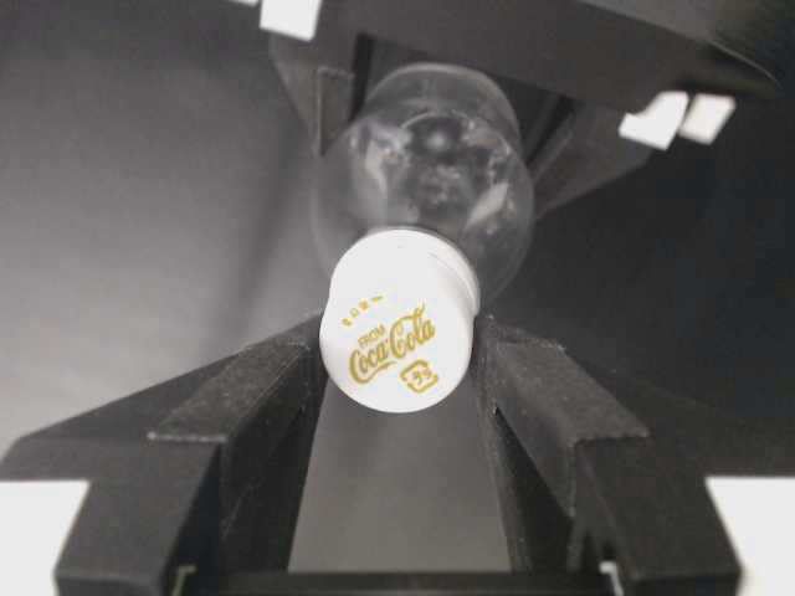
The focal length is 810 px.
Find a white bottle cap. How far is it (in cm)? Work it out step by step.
Pixel: (398, 335)
Opposite edges: (387, 411), (408, 228)
Size in pixels = sqrt((408 - 387)^2 + (411 - 228)^2) = 184 px
Physical size ≈ 3.4 cm
Depth = focal length * physical size / size in pixels = 810 * 3.4 / 184 = 15.0 cm
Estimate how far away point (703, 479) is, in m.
0.08
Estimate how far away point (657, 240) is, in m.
0.33
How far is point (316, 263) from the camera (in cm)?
34.2
